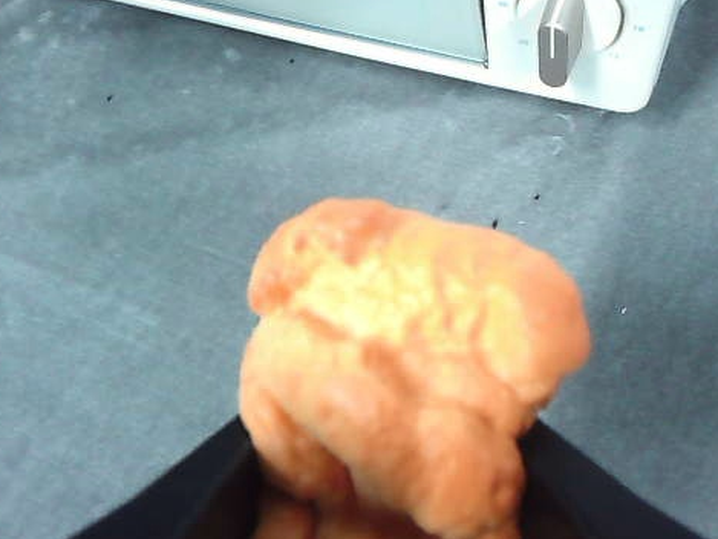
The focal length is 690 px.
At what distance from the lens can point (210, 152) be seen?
0.340 metres

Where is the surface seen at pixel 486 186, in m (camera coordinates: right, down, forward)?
(0.056, -0.037, 0.303)

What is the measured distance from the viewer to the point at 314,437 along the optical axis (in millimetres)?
99

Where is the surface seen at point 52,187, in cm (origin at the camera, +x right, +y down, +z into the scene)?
(-15.3, -4.1, 35.2)

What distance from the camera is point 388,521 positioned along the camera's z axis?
9.7 centimetres

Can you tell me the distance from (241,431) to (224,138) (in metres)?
0.256

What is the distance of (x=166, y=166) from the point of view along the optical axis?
0.343 m

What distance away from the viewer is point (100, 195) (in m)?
0.344

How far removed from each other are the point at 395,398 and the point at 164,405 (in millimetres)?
223

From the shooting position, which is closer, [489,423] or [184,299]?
[489,423]

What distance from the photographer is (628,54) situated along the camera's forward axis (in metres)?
0.241

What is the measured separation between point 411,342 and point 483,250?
1.9 centimetres

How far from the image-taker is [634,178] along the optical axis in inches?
11.43

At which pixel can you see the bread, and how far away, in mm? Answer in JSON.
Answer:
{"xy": [407, 363], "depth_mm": 98}

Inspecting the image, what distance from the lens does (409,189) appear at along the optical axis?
311 mm

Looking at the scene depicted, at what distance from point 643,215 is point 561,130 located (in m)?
0.053

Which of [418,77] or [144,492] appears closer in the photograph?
[144,492]

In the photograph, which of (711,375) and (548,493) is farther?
(711,375)
